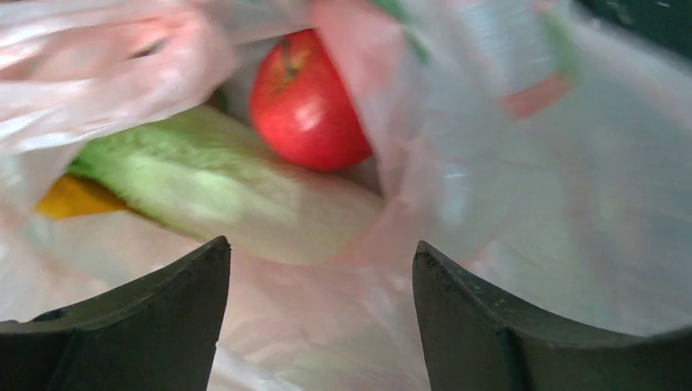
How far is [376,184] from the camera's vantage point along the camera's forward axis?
0.23 meters

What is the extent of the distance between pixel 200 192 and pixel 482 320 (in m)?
0.18

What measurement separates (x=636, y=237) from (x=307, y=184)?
18.8 centimetres

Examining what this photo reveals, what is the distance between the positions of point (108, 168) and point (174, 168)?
0.05 metres

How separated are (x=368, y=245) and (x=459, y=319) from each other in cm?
13.1

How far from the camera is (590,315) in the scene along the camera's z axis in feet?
0.76

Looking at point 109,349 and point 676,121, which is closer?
point 109,349

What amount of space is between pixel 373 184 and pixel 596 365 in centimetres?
18.8

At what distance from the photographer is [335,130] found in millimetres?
205

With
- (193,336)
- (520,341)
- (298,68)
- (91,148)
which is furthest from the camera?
(91,148)

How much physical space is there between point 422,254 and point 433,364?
0.111 ft

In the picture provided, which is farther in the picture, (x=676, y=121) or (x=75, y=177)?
(x=75, y=177)

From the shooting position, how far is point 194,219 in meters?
0.22

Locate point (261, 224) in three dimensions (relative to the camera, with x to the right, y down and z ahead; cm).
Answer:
(-4.6, 1.6, 21.7)

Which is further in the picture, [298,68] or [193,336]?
[298,68]

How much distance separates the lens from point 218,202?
218 millimetres

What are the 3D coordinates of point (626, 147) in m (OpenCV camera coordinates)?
(0.155, -0.027, 0.220)

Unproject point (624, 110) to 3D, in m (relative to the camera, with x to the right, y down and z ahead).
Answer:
(0.153, -0.047, 0.219)

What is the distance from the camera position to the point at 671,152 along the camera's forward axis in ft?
0.70

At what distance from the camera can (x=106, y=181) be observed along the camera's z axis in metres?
0.24

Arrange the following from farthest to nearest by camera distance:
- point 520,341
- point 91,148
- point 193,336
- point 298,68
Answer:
point 91,148
point 298,68
point 193,336
point 520,341

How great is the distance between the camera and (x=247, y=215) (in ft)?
0.71

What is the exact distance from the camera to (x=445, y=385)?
0.10 m
